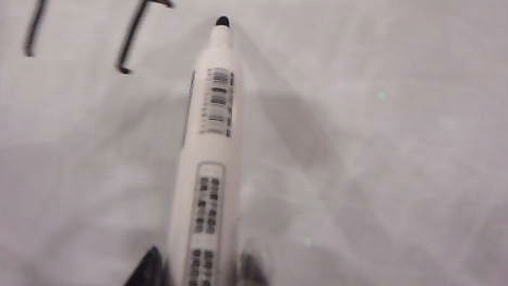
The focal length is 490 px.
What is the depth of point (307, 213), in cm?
18.9
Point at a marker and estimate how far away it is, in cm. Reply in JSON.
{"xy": [202, 243], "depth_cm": 9.5}
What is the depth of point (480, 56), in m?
0.159
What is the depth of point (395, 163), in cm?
17.6
